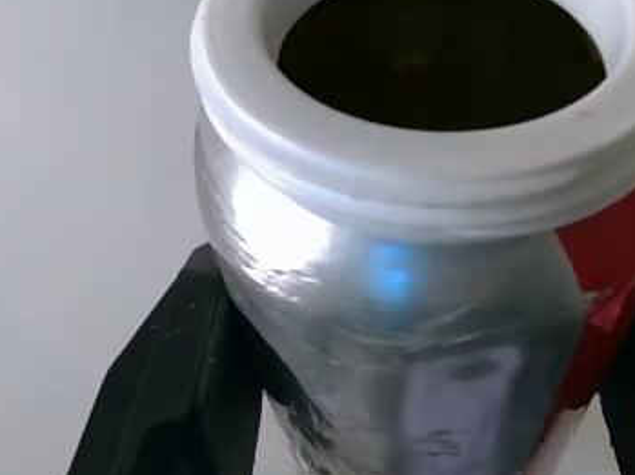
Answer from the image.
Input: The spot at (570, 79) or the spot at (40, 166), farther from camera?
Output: The spot at (40, 166)
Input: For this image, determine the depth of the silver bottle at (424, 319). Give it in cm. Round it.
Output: 7 cm
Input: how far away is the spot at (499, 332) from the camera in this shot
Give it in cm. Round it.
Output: 7 cm
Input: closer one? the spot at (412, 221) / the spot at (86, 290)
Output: The spot at (412, 221)
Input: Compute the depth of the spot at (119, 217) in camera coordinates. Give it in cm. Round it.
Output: 44 cm
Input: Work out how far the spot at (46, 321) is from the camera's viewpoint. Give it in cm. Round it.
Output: 45 cm
